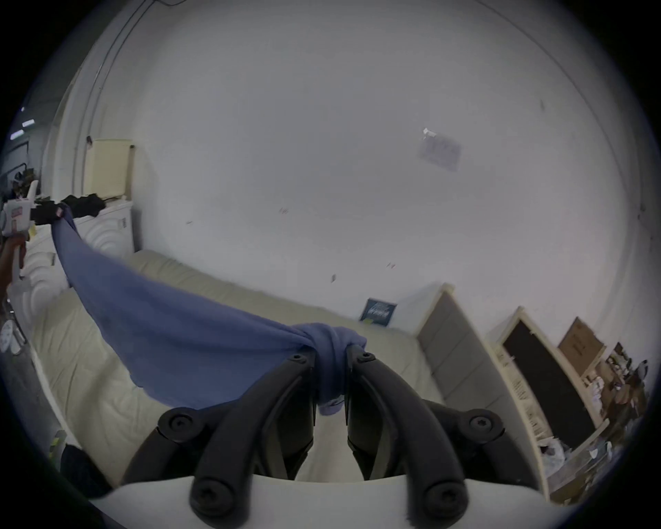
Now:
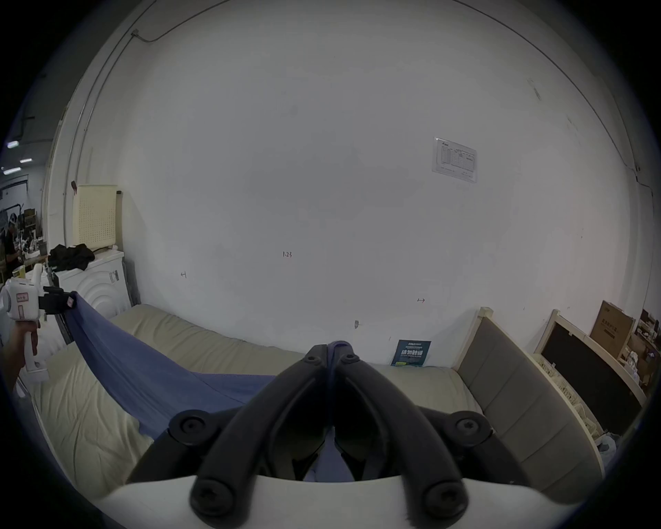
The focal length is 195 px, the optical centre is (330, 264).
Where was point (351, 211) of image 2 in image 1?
[340, 182]
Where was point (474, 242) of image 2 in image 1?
[444, 225]
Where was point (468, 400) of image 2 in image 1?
[421, 366]
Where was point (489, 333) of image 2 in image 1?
[448, 307]
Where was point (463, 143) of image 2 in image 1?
[450, 139]
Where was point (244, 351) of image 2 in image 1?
[235, 291]
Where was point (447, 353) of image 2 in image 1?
[409, 319]
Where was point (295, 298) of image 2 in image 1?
[284, 249]
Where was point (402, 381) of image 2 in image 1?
[365, 333]
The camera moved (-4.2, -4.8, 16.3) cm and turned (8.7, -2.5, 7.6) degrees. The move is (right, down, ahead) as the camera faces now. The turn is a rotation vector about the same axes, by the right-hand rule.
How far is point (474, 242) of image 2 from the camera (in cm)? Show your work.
Same point in image 1: (444, 225)
Lens distortion: too large to triangulate
Estimated depth ≈ 71.7 cm
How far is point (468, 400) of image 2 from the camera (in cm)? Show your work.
Same point in image 1: (421, 366)
Lens distortion: too large to triangulate
Estimated depth ≈ 54.5 cm
